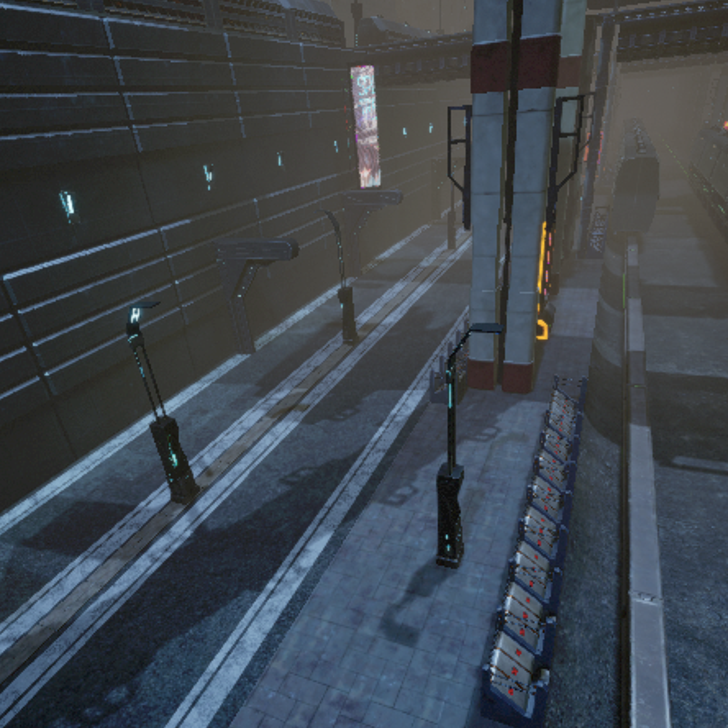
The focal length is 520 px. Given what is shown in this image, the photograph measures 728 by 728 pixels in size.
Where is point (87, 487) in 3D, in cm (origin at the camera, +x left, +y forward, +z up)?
(816, 1540, -372)

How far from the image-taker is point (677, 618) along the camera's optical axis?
10776 millimetres

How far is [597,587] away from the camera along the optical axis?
11467mm

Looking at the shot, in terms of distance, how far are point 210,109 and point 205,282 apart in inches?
255

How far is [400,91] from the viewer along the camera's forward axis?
1531 inches

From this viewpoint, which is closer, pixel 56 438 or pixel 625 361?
pixel 56 438

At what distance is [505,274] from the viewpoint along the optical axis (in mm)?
17206

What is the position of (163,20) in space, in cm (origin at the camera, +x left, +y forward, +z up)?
(697, 1980, 1182)

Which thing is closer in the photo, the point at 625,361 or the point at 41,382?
the point at 41,382

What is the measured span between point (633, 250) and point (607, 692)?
32036mm

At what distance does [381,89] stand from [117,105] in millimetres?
22618

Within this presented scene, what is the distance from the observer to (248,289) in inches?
882

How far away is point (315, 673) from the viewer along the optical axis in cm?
928

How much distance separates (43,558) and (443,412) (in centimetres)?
1211

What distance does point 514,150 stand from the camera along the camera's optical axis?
51.6ft

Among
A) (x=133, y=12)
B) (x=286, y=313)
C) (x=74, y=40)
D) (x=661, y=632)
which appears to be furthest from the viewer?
(x=286, y=313)

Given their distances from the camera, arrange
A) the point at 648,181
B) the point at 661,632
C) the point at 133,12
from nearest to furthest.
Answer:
1. the point at 661,632
2. the point at 133,12
3. the point at 648,181

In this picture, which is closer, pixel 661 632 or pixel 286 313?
pixel 661 632

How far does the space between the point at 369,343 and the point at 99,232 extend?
11184 mm

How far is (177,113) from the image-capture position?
19715 millimetres

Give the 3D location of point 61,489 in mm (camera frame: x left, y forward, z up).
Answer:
(8949, 15445, -3782)

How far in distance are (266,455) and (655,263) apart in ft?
99.2

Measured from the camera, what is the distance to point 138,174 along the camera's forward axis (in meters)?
18.5
